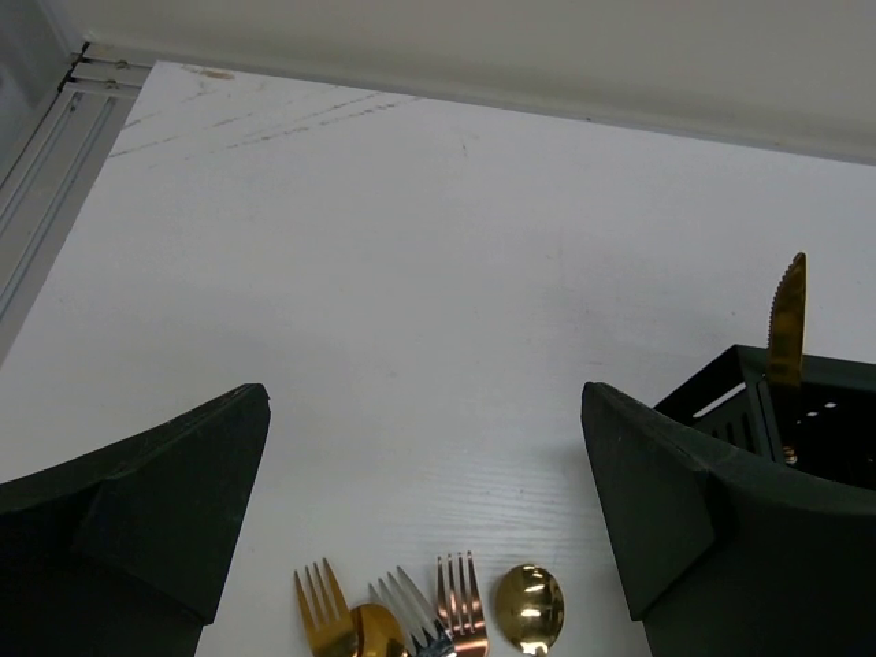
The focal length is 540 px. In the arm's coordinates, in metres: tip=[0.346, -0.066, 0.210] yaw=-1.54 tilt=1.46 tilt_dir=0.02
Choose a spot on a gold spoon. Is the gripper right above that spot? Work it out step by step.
Gold spoon: pixel (530, 608)
Spot straight below the gripper: (385, 541)
Offset right in the image ≈ 0.079 m
Offset up in the image ≈ -0.036 m
Image right, in the arm's axes = (cos(yaw), sin(yaw)) = (cos(-1.54), sin(-1.54)) = (0.031, -1.000)
Image up, in the arm's axes = (-sin(yaw), cos(yaw)) = (1.000, 0.031)
Move = offset right × image right + offset up × image up = 0.079 × (0.031, -1.000) + (-0.036) × (1.000, 0.031) = (-0.034, -0.080) m
New position = tip + move = (0.346, -0.066) + (-0.034, -0.080) = (0.312, -0.146) m
Distance to move = √((-0.034)² + (-0.080)²) = 0.087 m
Lined up (within 0.02 m)? 0.087 ≥ 0.02, so no
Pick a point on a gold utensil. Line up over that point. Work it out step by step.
Gold utensil: pixel (330, 628)
Spot straight below the gripper: (385, 541)
Offset right in the image ≈ -0.026 m
Offset up in the image ≈ -0.047 m
Image right, in the arm's axes = (cos(yaw), sin(yaw)) = (cos(-1.54), sin(-1.54)) = (0.031, -1.000)
Image up, in the arm's axes = (-sin(yaw), cos(yaw)) = (1.000, 0.031)
Move = offset right × image right + offset up × image up = -0.026 × (0.031, -1.000) + (-0.047) × (1.000, 0.031) = (-0.048, 0.025) m
New position = tip + move = (0.346, -0.066) + (-0.048, 0.025) = (0.298, -0.041) m
Distance to move = √((-0.048)² + 0.025²) = 0.054 m
Lined up already (within 0.02 m)? 0.054 ≥ 0.02, so no
